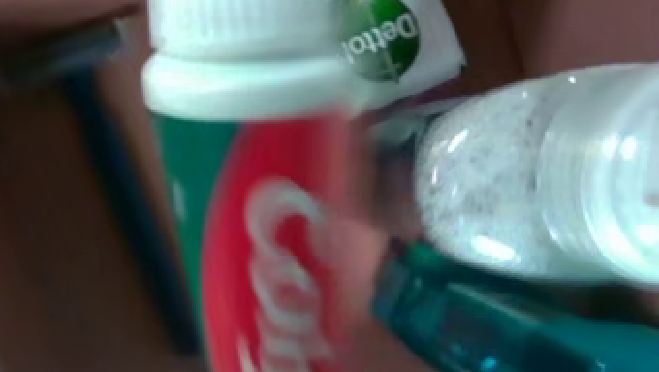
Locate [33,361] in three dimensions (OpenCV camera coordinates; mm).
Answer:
(-79, 47, 159)

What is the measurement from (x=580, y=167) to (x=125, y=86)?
15.4 cm

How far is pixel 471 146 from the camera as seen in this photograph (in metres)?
0.138

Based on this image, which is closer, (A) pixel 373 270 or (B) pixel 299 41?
(B) pixel 299 41

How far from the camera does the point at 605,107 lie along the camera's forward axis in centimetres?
12.4

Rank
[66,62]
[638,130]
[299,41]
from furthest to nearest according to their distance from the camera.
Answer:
[66,62]
[638,130]
[299,41]

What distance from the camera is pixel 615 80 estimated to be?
128 millimetres

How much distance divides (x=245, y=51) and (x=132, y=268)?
0.566 feet

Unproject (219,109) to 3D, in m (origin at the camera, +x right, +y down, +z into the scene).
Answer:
(-0.011, -0.008, 0.063)

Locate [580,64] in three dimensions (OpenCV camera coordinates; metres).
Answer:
(0.080, -0.039, 0.215)

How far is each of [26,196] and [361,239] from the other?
0.121 metres

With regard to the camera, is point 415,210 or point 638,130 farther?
point 415,210

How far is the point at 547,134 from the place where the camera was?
131 mm

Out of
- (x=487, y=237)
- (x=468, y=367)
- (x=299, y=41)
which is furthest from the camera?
(x=468, y=367)

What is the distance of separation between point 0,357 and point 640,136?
5.54 inches

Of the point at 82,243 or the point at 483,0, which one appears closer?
the point at 82,243

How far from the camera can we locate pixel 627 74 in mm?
127

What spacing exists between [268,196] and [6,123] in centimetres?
17.9

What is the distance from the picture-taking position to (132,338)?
22.0 cm

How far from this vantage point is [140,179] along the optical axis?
0.716 feet

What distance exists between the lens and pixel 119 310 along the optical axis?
218mm

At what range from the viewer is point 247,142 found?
63mm

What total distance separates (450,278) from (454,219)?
0.051 m
